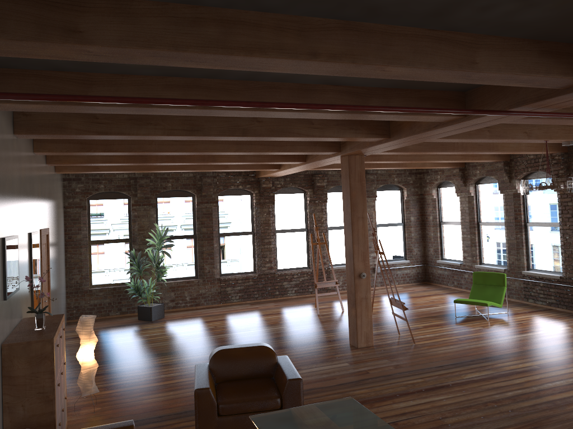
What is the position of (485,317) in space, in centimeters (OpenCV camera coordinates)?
(387, 243, 961)

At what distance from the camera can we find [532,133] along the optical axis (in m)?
7.38

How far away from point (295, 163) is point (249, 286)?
3.92 m

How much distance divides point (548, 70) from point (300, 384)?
3.55 metres

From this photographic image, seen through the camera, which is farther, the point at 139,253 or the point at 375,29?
the point at 139,253

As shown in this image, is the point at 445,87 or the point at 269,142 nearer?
the point at 445,87

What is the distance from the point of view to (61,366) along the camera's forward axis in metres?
4.94

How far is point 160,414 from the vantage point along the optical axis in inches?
220

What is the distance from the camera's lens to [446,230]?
527 inches

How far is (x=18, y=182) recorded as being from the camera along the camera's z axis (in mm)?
5228

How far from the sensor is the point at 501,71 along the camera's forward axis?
3.46 m

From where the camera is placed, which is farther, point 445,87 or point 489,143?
point 489,143

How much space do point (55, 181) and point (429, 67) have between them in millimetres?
7978

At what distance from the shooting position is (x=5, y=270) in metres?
4.34

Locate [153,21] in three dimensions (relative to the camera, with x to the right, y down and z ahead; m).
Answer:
(-0.71, -0.91, 2.66)

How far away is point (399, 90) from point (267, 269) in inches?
325

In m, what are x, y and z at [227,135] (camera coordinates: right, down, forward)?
(-0.69, -0.66, 5.78)

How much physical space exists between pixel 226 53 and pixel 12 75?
1967 millimetres

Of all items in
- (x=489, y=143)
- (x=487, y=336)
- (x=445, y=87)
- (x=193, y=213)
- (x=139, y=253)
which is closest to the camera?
(x=445, y=87)

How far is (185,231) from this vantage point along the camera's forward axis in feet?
39.3

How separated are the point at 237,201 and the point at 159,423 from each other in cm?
747

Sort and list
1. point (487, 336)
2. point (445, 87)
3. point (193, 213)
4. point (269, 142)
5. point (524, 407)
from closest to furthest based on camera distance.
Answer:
point (445, 87) < point (524, 407) < point (269, 142) < point (487, 336) < point (193, 213)

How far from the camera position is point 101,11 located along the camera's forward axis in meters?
2.57
